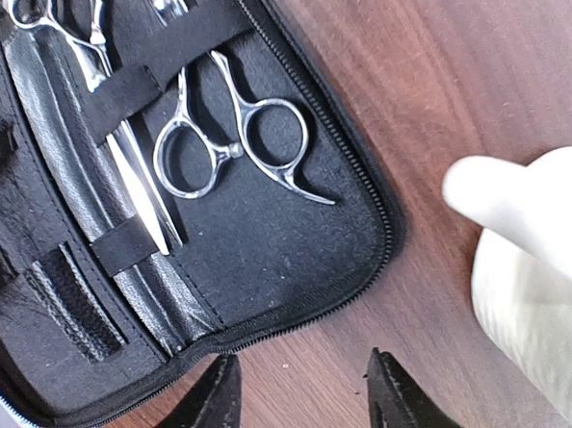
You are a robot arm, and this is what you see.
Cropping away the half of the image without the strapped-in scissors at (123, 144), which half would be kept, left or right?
left
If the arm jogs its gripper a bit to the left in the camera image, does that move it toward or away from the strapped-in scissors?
toward
